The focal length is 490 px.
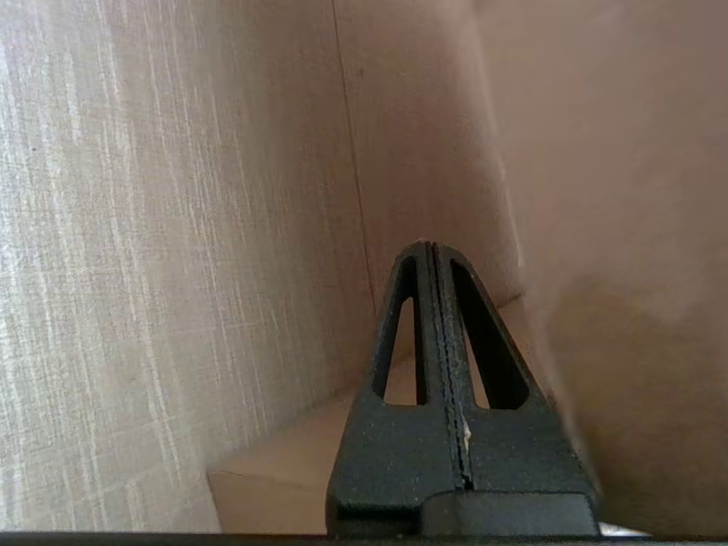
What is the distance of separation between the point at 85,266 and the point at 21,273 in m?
0.015

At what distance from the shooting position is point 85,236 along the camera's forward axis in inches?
5.62

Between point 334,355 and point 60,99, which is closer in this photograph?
point 60,99

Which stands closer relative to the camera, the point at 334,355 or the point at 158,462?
the point at 158,462

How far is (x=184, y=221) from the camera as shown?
0.549 ft

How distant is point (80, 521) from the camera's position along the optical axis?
0.130m

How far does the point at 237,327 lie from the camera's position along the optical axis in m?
0.175

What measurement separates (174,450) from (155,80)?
4.74 inches

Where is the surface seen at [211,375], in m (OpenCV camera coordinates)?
(-0.050, 0.034, 0.163)

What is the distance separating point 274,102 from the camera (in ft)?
0.669

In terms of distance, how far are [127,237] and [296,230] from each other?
0.068 m

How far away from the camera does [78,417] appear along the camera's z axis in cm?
13.3

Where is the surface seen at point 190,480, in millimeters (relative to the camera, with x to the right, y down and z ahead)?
(-53, 64, 152)

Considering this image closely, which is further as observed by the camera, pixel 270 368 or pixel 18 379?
pixel 270 368

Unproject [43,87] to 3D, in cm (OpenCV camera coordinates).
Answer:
(-8.9, -5.2, 14.1)

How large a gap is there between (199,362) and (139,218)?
0.049 meters

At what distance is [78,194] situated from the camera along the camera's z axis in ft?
0.470

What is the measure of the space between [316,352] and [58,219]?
0.103m

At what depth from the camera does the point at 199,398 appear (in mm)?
158

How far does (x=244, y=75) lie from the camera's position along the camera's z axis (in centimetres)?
19.4

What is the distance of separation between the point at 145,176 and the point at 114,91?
1.07 inches
